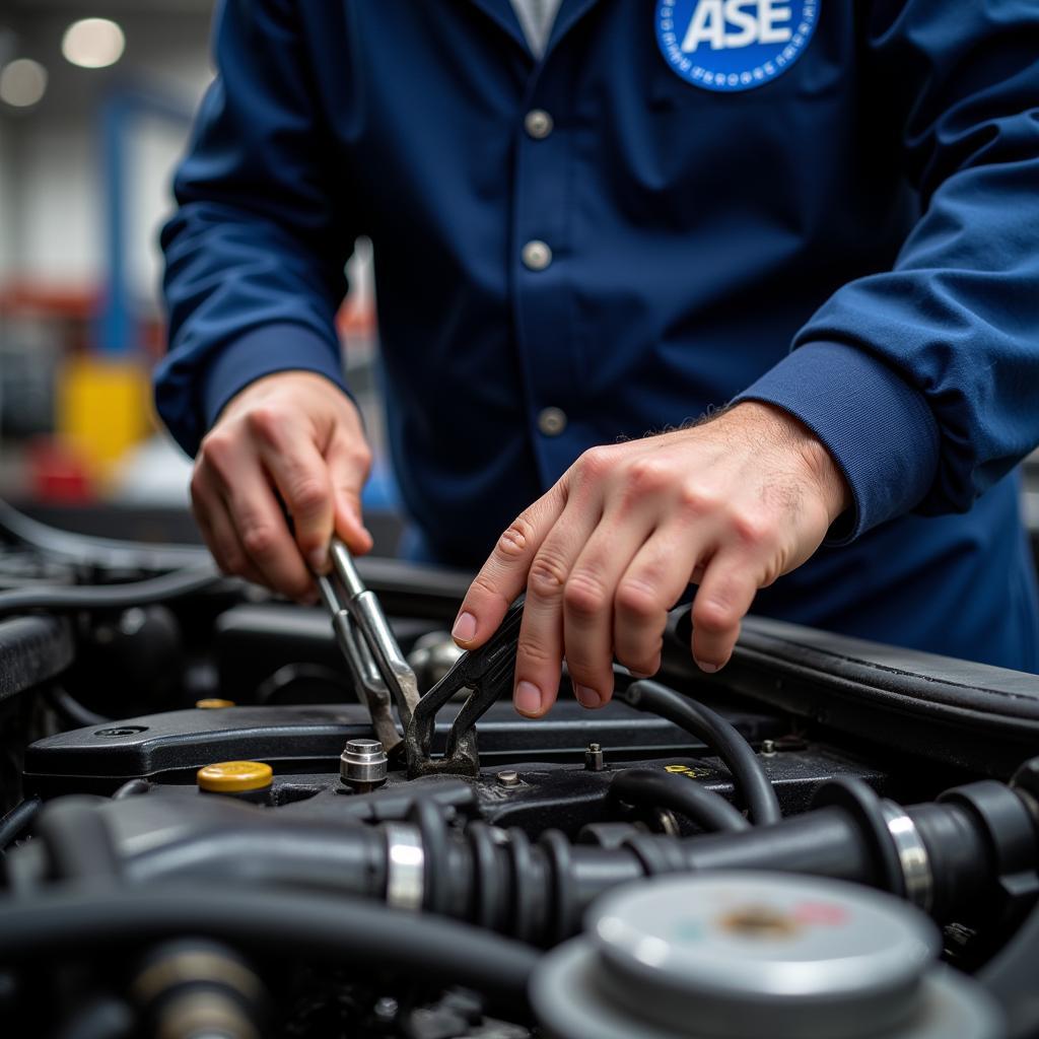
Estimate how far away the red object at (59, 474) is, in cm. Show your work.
Edges: (55, 438), (55, 502)
Actual size ≈ 23.8 cm
Apparent size = 502 − 438 = 64 px
Focal length ≈ 1170 px
Distance from the camera = focal length × actual size ÷ apparent size = 1170 × 23.8 ÷ 64 = 435.1 cm
